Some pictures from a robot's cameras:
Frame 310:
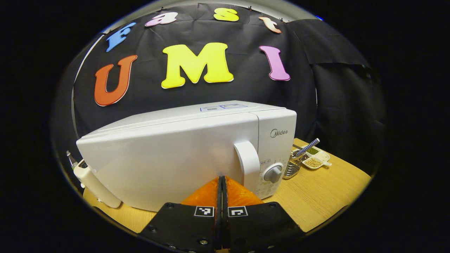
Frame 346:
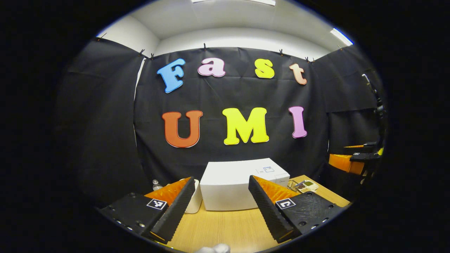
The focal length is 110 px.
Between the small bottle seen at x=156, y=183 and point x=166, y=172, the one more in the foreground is the small bottle seen at x=156, y=183.
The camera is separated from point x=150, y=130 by 27.7 in.
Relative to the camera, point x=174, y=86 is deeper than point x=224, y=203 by 13.3 in.
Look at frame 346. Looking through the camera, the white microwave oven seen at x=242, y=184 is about 15.3 in away.
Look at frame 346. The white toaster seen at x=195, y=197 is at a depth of 16.8 in.
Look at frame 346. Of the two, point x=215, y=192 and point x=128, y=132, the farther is point x=128, y=132.
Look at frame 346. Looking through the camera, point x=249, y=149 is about 31.7 in away.
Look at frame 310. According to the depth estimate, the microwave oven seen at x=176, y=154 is 4.3 in from the camera.
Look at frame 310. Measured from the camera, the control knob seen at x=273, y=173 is 6.0 in away.
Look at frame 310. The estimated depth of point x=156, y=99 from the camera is 16.7 in.
